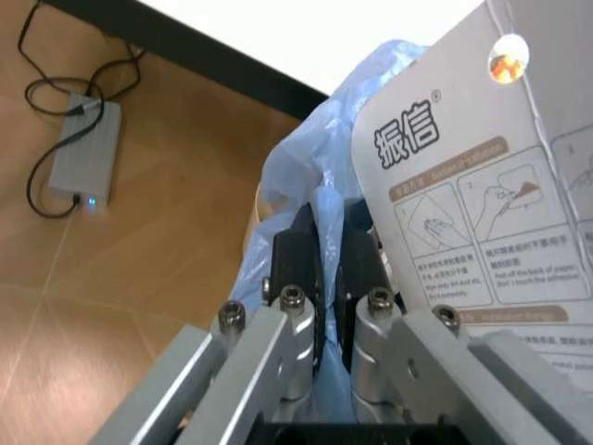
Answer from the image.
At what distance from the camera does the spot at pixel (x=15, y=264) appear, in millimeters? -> Around 756 mm.
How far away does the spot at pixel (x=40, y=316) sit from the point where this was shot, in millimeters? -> Close to 744 mm.
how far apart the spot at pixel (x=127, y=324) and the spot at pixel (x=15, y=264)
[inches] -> Roughly 11.5 in in a straight line.
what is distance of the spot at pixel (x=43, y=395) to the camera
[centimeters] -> The spot at pixel (x=43, y=395) sits about 70.3 cm away.
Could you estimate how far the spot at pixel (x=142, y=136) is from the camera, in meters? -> That's 0.988 m.
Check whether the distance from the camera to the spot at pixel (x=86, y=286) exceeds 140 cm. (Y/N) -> N
